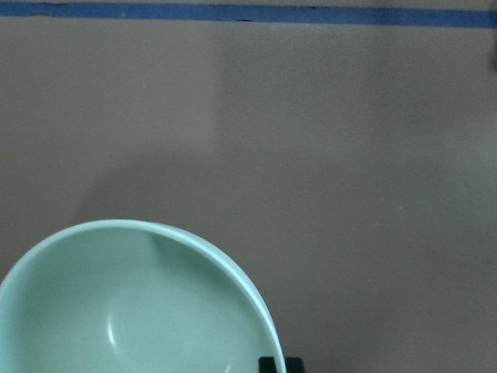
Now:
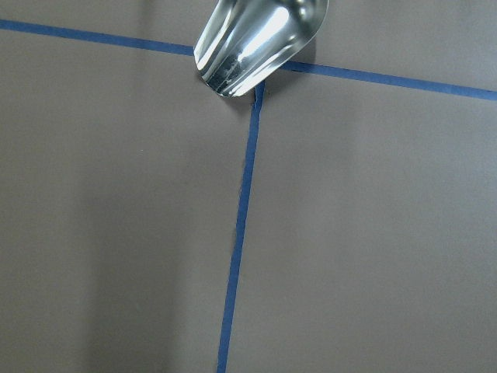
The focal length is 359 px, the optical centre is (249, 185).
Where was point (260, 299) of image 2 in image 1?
out of view
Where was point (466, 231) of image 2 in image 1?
out of view
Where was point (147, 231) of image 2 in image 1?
[425, 352]
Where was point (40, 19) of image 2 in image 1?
out of view
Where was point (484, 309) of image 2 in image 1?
out of view
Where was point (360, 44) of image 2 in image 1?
out of view
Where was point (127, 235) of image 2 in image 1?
[389, 359]
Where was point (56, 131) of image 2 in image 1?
[250, 185]
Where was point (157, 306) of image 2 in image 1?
out of view
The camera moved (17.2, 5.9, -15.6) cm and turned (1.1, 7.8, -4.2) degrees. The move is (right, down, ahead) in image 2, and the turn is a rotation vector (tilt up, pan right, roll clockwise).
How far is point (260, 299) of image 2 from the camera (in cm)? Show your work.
In image 1: out of view, so can't triangulate
Estimated depth ≈ 37.6 cm
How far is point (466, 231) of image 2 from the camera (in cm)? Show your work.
In image 1: out of view, so can't triangulate
Estimated depth ≈ 38.4 cm
